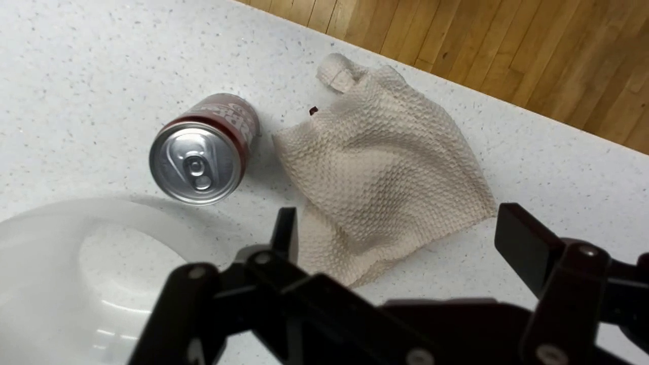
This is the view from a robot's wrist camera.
In camera coordinates, the point at column 438, row 53 has a depth of 1154 mm.
In the real scene, the point at column 438, row 53 and the point at column 8, row 165 are separated by 1107 mm, point to point.
The distance from the camera to the point at column 595, row 29 is 1160 mm.
Measured point to point, the point at column 96, row 318 and the point at column 525, row 91 are 1291 mm apart.
In the real scene, the point at column 184, row 173 and the point at column 430, row 174 are separated by 190 mm, point to point.
In camera coordinates, the point at column 184, row 173 has a depth of 225 mm.
